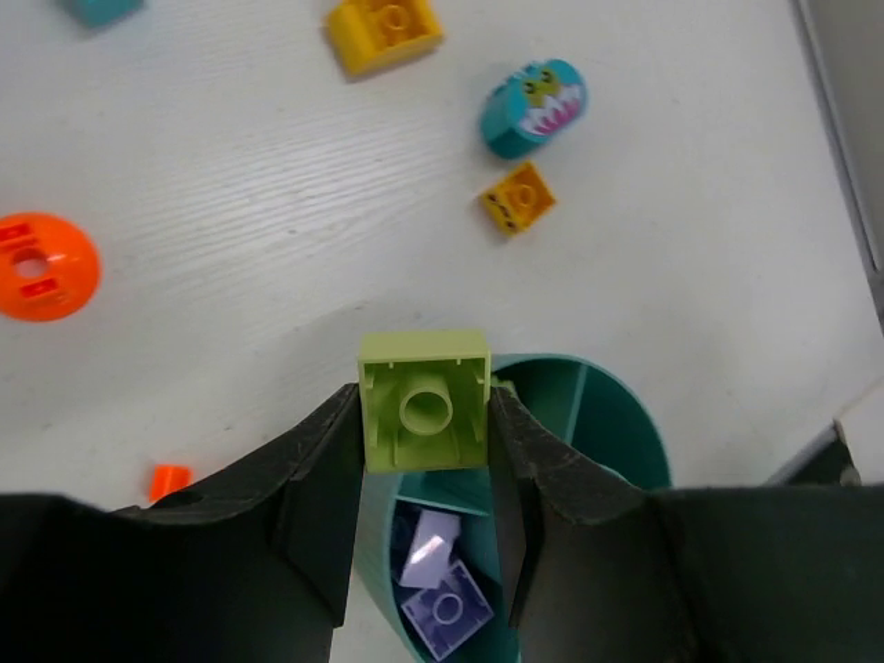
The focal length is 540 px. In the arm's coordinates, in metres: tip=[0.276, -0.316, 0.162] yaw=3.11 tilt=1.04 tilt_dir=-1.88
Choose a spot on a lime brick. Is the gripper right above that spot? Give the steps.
Lime brick: at (424, 401)
Going straight down, the gripper lands at: (424, 397)
Error right in the image ≈ -0.002 m
Error up in the image ≈ -0.001 m
Image right, in the arm's axes = (cos(yaw), sin(yaw)) = (cos(3.11), sin(3.11)) = (-1.000, 0.032)
Image up, in the arm's axes = (-sin(yaw), cos(yaw)) = (-0.032, -1.000)
Move = error right · image right + error up · image up = -0.002 · (-1.000, 0.032) + (-0.001) · (-0.032, -1.000) = (0.002, 0.001) m
New position = tip + move = (0.276, -0.316) + (0.002, 0.001) = (0.278, -0.315) m
Distance to move = √(0.002² + 0.001²) = 0.002 m
Lined up (within 0.02 m)? 0.002 < 0.02, so yes
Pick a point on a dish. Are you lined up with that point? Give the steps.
Dish: at (608, 416)
Going straight down, the gripper lands at: (424, 397)
Error right in the image ≈ 0.132 m
Error up in the image ≈ -0.012 m
Image right, in the arm's axes = (cos(yaw), sin(yaw)) = (cos(3.11), sin(3.11)) = (-1.000, 0.032)
Image up, in the arm's axes = (-sin(yaw), cos(yaw)) = (-0.032, -1.000)
Move = error right · image right + error up · image up = 0.132 · (-1.000, 0.032) + (-0.012) · (-0.032, -1.000) = (-0.132, 0.016) m
New position = tip + move = (0.276, -0.316) + (-0.132, 0.016) = (0.144, -0.300) m
Distance to move = √((-0.132)² + 0.016²) = 0.133 m
Lined up (within 0.02 m)? 0.133 ≥ 0.02, so no
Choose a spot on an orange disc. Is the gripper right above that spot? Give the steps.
Orange disc: at (44, 267)
Going straight down, the gripper lands at: (424, 397)
Error right in the image ≈ -0.119 m
Error up in the image ≈ 0.055 m
Image right, in the arm's axes = (cos(yaw), sin(yaw)) = (cos(3.11), sin(3.11)) = (-1.000, 0.032)
Image up, in the arm's axes = (-sin(yaw), cos(yaw)) = (-0.032, -1.000)
Move = error right · image right + error up · image up = -0.119 · (-1.000, 0.032) + 0.055 · (-0.032, -1.000) = (0.117, -0.059) m
New position = tip + move = (0.276, -0.316) + (0.117, -0.059) = (0.393, -0.375) m
Distance to move = √(0.117² + (-0.059)²) = 0.131 m
Lined up (within 0.02 m)? 0.131 ≥ 0.02, so no
